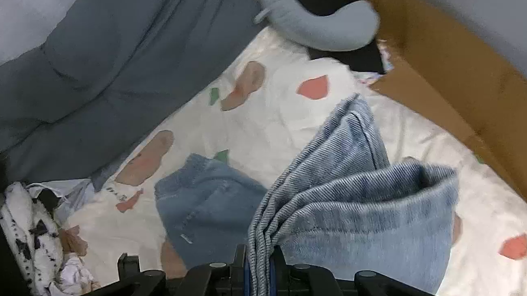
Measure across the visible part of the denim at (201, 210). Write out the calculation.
Actual size ≈ 21.4 cm
Edges: (177, 252), (228, 165)
Apparent size = √((228 - 177)² + (252 - 165)²) = 101 px
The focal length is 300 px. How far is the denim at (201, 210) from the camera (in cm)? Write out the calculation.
Depth = focal length × actual size / apparent size = 300 × 21.4 / 101 = 63.6 cm
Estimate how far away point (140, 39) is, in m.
0.60
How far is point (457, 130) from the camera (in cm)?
55.2
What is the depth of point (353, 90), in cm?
62.9
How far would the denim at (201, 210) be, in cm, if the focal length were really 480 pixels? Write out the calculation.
Depth = focal length × actual size / apparent size = 480 × 21.4 / 101 = 101.7 cm
